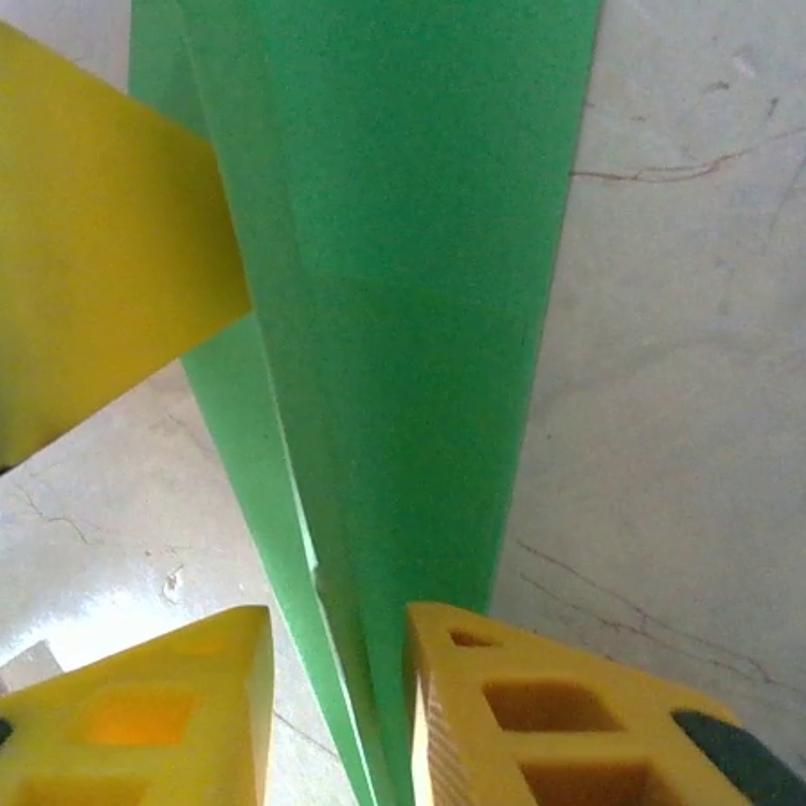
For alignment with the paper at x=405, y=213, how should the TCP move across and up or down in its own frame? Right: 0.9 cm; up: 5.0 cm
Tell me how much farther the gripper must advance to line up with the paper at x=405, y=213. About 2.8 cm
